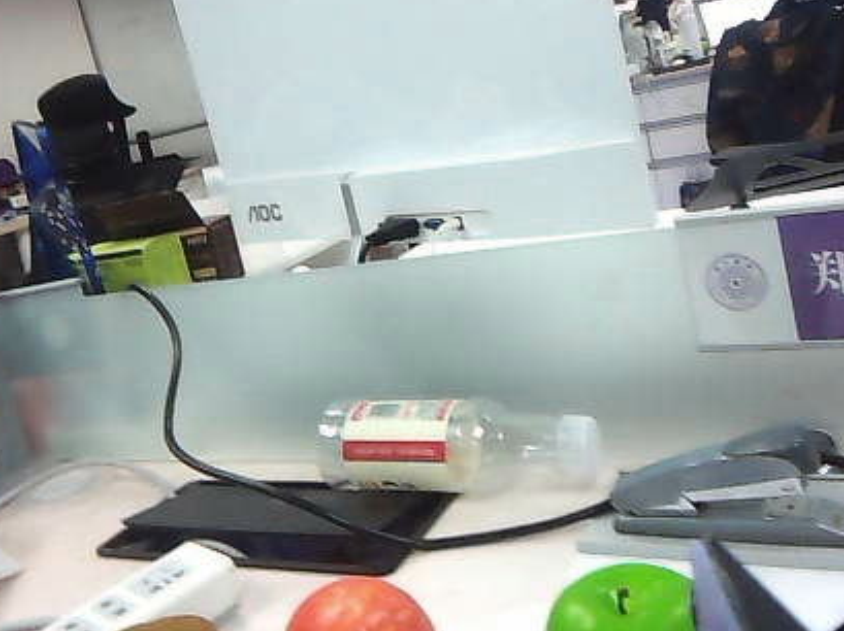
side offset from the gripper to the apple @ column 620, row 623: 8.9 cm to the right.
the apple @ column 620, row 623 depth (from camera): 37.5 cm.
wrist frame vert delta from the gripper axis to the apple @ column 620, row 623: 26.4 cm down.
